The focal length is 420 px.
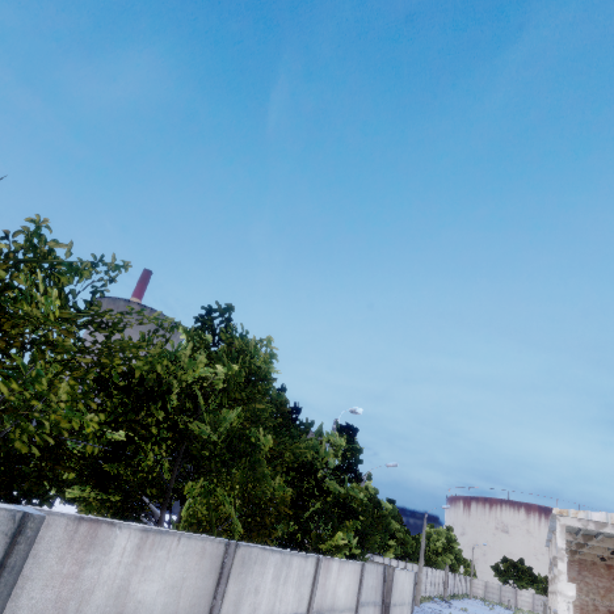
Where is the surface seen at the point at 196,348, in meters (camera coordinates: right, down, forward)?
(-2.35, 0.94, 8.57)

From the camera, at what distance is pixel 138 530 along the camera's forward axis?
12.8 feet

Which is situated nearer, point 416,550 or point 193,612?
point 193,612

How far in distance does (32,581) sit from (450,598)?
75085 mm

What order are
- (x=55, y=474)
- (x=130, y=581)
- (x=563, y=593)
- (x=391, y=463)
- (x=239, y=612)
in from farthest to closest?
(x=391, y=463), (x=563, y=593), (x=55, y=474), (x=239, y=612), (x=130, y=581)

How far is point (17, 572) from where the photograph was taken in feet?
8.94

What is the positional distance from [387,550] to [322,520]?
40084mm

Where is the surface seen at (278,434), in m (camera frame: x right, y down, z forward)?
(-0.99, 4.38, 13.55)

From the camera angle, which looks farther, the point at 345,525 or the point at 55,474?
the point at 345,525

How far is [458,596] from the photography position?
223 ft

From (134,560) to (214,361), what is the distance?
4631 mm

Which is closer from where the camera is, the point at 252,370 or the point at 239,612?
the point at 239,612

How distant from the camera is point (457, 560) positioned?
248 ft

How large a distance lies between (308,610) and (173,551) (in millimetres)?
3787

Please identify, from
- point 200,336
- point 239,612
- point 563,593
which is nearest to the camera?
point 239,612

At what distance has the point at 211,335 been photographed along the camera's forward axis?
921 cm

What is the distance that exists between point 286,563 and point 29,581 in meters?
4.17

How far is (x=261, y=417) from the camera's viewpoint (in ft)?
38.6

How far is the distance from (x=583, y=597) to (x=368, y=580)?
123 feet

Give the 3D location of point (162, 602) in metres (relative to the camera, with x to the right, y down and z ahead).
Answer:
(-1.56, 3.19, 4.07)

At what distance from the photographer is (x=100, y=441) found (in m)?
6.84

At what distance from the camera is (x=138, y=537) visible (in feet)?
12.8

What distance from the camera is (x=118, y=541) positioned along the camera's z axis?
12.1ft
